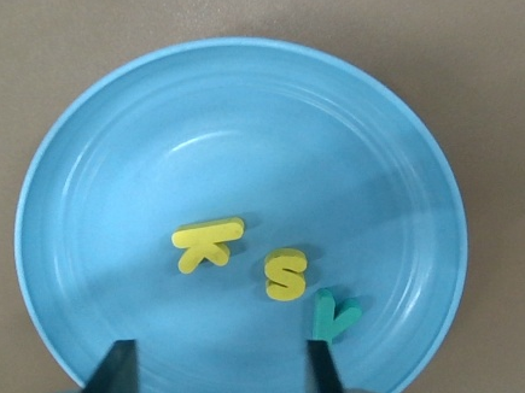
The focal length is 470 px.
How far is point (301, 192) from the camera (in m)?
0.216
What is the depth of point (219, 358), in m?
0.238
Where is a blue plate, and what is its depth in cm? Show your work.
Pixel: (101, 182)
Opposite edges: (42, 339), (437, 144)
Span in pixels = √((437 - 42)² + (339 - 144)²) = 441 px
Actual span ≈ 19.3 cm
Depth = focal length · actual span / span in pixels = 470 · 19.3 / 441 = 20.6 cm
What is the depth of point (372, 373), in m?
0.229
